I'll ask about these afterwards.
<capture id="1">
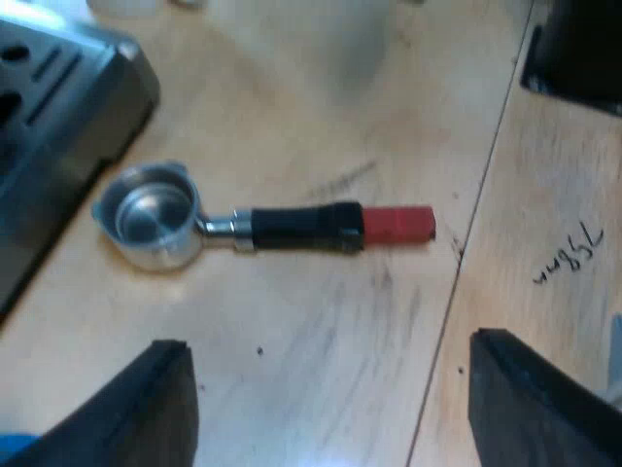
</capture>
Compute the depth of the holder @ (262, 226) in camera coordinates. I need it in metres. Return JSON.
{"answer_m": 0.376}
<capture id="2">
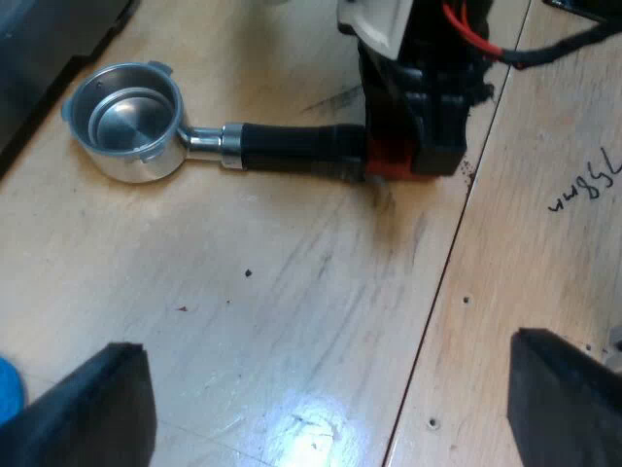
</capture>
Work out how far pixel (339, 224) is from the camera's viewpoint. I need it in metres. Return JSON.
{"answer_m": 0.343}
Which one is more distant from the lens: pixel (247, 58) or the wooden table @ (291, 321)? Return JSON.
{"answer": "pixel (247, 58)"}
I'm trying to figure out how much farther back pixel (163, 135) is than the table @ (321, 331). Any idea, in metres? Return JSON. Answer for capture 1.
{"answer_m": 0.071}
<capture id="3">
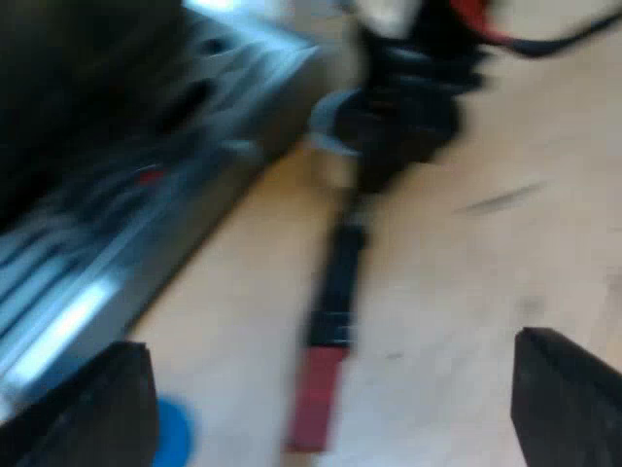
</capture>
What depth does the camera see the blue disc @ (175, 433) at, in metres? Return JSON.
{"answer_m": 0.313}
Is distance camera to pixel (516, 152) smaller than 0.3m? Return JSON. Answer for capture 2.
{"answer": false}
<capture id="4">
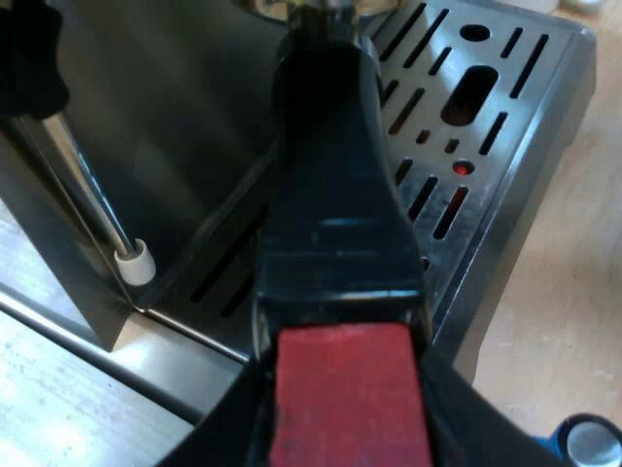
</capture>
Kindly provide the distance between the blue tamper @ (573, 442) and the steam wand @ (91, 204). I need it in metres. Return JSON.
{"answer_m": 0.180}
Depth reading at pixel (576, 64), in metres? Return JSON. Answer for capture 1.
{"answer_m": 0.459}
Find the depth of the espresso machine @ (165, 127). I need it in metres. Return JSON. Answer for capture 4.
{"answer_m": 0.224}
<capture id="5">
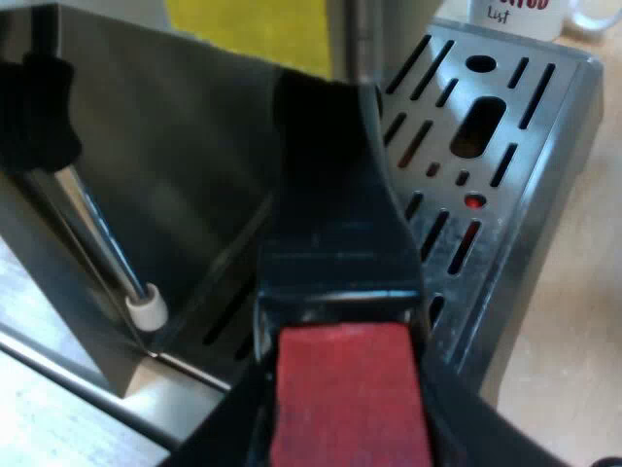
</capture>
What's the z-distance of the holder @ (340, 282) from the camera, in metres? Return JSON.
{"answer_m": 0.086}
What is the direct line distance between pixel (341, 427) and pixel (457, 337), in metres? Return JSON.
{"answer_m": 0.177}
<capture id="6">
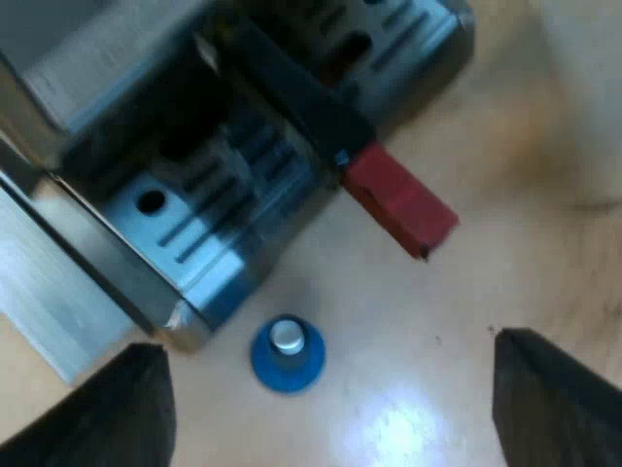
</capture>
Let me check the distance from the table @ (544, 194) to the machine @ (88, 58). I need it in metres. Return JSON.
{"answer_m": 0.371}
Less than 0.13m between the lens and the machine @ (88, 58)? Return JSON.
{"answer": false}
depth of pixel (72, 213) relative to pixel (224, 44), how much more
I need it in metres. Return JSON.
{"answer_m": 0.127}
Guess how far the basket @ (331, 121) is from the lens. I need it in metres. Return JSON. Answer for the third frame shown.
{"answer_m": 0.354}
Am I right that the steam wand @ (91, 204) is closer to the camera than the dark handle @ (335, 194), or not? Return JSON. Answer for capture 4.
{"answer": false}
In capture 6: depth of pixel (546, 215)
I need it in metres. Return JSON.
{"answer_m": 0.450}
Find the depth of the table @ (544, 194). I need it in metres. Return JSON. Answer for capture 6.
{"answer_m": 0.456}
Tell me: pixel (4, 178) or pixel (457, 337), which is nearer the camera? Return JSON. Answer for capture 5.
{"answer": "pixel (4, 178)"}
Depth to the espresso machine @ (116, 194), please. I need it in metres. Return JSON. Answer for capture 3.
{"answer_m": 0.349}
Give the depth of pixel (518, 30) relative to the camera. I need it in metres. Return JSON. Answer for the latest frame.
{"answer_m": 0.504}
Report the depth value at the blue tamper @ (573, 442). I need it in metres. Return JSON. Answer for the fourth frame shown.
{"answer_m": 0.197}
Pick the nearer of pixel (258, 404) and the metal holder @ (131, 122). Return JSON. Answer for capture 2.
{"answer": "pixel (258, 404)"}
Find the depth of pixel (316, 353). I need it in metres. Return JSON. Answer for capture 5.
{"answer_m": 0.083}
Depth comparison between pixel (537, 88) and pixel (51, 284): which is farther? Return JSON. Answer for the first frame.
{"answer": "pixel (537, 88)"}
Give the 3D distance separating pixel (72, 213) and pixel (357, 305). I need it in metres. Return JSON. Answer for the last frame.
{"answer_m": 0.199}
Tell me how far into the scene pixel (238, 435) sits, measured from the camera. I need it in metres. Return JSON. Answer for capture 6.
{"answer_m": 0.387}
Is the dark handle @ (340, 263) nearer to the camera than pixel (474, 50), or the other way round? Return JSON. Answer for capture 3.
{"answer": "pixel (474, 50)"}
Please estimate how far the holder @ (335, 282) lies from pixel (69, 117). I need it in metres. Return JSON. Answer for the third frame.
{"answer_m": 0.201}
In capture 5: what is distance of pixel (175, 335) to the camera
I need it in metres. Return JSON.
{"answer_m": 0.252}
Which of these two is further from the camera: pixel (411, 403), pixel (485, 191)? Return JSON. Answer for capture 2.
{"answer": "pixel (485, 191)"}
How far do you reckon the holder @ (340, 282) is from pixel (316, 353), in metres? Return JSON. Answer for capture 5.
{"answer_m": 0.011}
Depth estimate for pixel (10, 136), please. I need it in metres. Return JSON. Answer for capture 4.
{"answer_m": 0.169}
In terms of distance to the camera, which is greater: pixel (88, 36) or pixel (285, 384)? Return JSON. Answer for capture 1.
{"answer": "pixel (88, 36)"}
